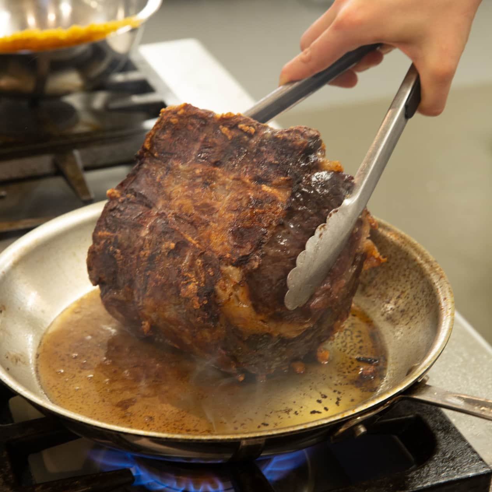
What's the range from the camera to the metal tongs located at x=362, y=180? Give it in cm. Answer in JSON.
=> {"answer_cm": 66.4}
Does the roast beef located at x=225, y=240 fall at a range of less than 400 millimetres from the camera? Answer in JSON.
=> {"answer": false}
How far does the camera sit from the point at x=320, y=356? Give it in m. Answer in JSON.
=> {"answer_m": 0.724}
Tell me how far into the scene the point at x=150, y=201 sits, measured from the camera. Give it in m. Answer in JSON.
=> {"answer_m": 0.708}
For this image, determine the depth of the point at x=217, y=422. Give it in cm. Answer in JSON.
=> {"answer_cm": 66.3}
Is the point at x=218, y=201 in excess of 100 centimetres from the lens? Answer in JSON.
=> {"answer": false}
